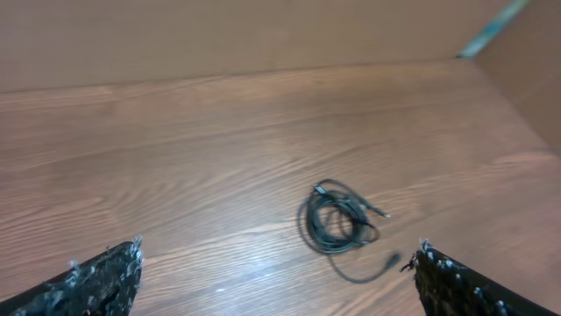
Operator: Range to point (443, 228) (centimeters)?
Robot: 60.2
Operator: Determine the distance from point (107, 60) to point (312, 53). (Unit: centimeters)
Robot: 46.1
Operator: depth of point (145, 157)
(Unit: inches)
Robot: 21.0
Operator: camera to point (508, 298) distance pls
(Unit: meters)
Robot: 0.061
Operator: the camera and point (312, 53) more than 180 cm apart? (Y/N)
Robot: N
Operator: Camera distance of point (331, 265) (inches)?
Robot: 20.0
